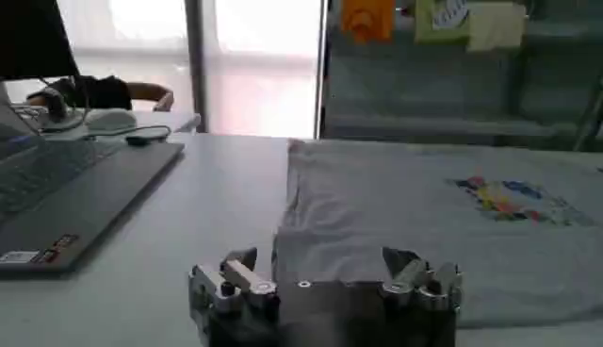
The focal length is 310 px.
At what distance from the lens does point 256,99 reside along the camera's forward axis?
1.80m

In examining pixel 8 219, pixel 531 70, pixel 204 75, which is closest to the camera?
pixel 8 219

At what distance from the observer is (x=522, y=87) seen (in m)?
1.46

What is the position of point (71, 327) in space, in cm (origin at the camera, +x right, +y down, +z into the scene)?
(-16.4, 10.6, 21.9)

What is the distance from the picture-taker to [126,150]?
53.5cm

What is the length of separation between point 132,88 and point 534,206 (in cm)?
183.7

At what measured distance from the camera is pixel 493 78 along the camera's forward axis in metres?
1.49

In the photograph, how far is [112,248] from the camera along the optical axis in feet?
1.00

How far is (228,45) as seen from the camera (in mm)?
1705

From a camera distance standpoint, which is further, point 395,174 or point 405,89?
point 405,89

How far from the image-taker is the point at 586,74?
3.689ft

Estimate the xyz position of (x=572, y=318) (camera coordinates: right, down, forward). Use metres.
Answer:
(0.216, 0.112, 0.247)

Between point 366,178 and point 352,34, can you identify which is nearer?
point 366,178

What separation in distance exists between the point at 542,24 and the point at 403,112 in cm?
54.2

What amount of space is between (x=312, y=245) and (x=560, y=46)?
61.06 inches

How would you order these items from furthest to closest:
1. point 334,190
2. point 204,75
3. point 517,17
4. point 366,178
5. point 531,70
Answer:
point 204,75 → point 531,70 → point 517,17 → point 366,178 → point 334,190

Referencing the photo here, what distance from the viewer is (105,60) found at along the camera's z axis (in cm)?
178.4

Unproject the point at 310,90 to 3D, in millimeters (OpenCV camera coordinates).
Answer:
(44, -484, 1745)

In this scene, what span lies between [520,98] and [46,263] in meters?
1.80

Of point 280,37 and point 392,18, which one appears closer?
point 392,18

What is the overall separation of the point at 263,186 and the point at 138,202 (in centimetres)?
16.4

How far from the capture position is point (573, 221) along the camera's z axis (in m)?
0.40

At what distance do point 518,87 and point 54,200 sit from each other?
1.78 meters
